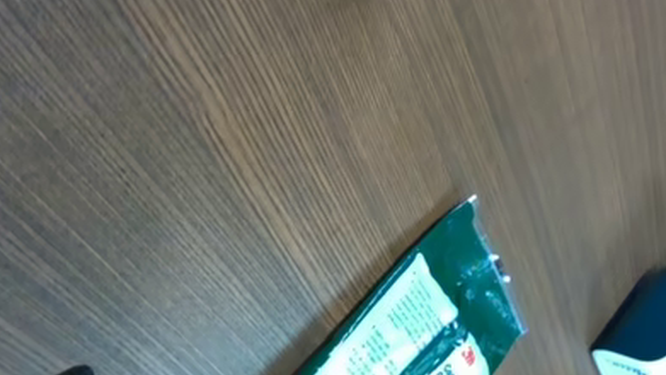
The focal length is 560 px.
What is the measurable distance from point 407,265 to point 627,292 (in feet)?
0.872

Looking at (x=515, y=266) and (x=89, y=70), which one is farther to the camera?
(x=515, y=266)

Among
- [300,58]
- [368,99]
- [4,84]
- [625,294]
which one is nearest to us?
[4,84]

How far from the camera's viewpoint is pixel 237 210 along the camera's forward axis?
233mm

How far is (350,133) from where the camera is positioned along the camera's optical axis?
9.92 inches

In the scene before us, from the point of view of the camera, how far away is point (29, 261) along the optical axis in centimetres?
19.9

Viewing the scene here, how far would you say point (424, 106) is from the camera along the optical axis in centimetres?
27.1

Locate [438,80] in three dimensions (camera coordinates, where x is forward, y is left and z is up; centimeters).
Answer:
(27.1, -5.3, 5.3)

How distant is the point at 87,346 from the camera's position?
21.6 centimetres

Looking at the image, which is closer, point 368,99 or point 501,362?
point 368,99

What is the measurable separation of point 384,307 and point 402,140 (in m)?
0.083

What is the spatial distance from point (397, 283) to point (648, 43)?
251mm

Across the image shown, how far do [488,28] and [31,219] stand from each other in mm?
219

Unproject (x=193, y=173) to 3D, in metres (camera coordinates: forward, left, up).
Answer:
(0.219, 0.052, 0.005)

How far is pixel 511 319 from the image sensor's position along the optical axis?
0.351 m

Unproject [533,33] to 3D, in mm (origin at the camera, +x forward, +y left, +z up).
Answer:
(298, -112, 86)

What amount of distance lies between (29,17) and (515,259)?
282 millimetres

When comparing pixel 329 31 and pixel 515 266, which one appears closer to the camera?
pixel 329 31

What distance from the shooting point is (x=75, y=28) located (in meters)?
0.187

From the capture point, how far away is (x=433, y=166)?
0.284m

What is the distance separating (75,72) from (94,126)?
19 mm

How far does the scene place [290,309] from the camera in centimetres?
26.0

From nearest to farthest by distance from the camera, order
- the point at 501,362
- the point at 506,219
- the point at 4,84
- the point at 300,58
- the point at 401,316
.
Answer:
1. the point at 4,84
2. the point at 300,58
3. the point at 401,316
4. the point at 506,219
5. the point at 501,362
